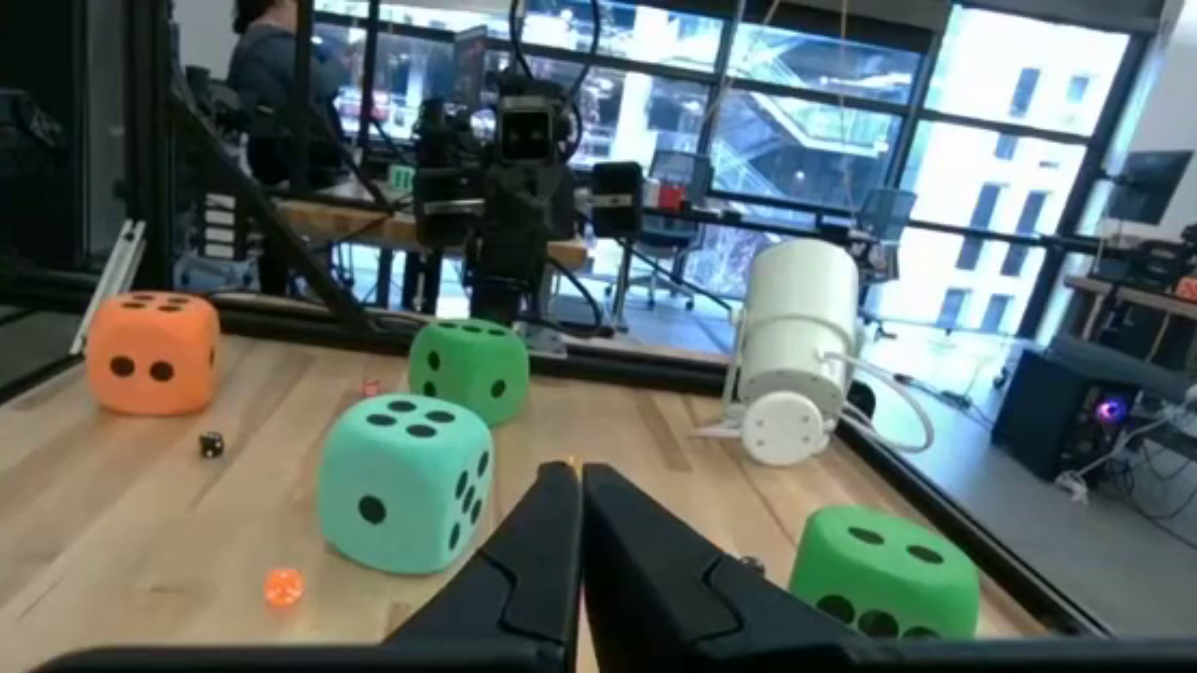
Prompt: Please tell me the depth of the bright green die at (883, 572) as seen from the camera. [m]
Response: 0.319 m

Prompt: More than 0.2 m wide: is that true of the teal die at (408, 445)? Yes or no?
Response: no

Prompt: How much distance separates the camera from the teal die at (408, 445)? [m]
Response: 0.373 m

